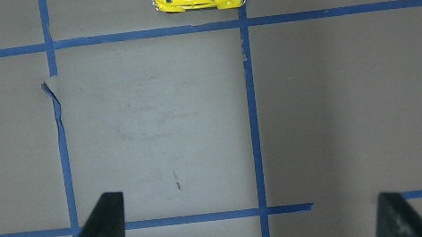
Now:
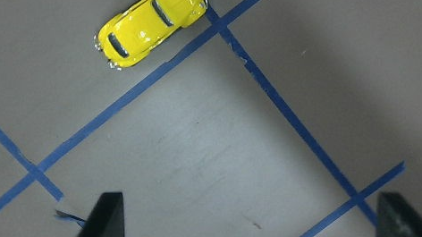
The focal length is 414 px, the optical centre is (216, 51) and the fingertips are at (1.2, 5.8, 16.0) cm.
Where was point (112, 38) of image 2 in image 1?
out of view
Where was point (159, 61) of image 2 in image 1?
[186, 22]
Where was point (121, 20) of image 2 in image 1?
out of view
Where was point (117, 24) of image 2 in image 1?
out of view
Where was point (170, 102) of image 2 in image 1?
[175, 55]
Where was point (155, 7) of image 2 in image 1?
out of view
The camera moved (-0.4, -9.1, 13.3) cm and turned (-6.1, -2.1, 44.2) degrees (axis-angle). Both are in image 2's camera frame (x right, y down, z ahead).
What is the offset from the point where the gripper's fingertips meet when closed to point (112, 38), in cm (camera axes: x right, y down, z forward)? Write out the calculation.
Same point in image 1: out of view, so can't triangulate
Estimated depth ≈ 34.9 cm
Right of the camera = (x - centre x) * depth / focal length = (112 - 216) * 34.9 / 414 = -8.8 cm
Down from the camera = (y - centre y) * depth / focal length = (38 - 51) * 34.9 / 414 = -1.1 cm
Offset = (right, down, depth) - fingertips = (-8.8, -1.1, 34.9) - (1.2, 5.8, 16.0) = (-10.0, -6.9, 18.9) cm
Is that point where the fingertips would close? no
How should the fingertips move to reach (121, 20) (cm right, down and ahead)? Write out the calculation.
Same point in image 1: out of view, so can't triangulate
Estimated depth ≈ 34.5 cm
Right of the camera = (x - centre x) * depth / focal length = (121 - 216) * 34.5 / 414 = -7.9 cm
Down from the camera = (y - centre y) * depth / focal length = (20 - 51) * 34.5 / 414 = -2.6 cm
Offset = (right, down, depth) - fingertips = (-7.9, -2.6, 34.5) - (1.2, 5.8, 16.0) = (-9.1, -8.4, 18.5) cm
Is that point where the fingertips would close? no
